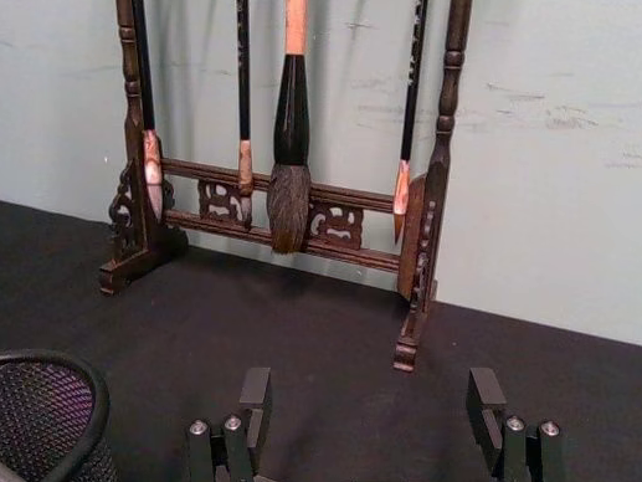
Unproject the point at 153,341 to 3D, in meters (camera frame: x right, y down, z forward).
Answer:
(-0.120, 0.072, 0.359)

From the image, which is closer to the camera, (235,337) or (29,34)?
(235,337)

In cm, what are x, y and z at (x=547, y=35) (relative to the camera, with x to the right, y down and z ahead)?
(15.1, -13.7, 31.3)

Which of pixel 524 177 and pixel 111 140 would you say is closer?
pixel 524 177

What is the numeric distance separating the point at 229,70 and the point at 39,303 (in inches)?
9.68

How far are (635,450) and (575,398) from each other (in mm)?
45

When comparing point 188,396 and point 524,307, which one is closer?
point 188,396

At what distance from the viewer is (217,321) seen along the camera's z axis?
0.384 m

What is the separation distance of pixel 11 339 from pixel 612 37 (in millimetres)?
456

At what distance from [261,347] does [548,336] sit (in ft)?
0.723

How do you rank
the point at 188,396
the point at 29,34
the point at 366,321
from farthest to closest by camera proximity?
1. the point at 29,34
2. the point at 366,321
3. the point at 188,396

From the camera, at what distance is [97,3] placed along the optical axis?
17.83 inches

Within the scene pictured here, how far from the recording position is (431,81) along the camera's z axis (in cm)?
35.5

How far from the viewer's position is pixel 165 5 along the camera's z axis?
42.2 centimetres

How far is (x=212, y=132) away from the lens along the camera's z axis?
1.484 ft

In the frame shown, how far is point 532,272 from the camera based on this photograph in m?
0.376

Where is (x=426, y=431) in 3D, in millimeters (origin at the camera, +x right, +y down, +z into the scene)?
(62, 111, 284)

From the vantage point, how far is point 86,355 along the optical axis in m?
0.342

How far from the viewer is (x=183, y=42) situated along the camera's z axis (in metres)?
0.430

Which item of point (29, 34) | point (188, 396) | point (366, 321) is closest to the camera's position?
point (188, 396)

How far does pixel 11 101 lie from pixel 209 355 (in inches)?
15.87

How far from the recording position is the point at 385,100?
375mm

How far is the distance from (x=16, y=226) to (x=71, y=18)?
0.226 m
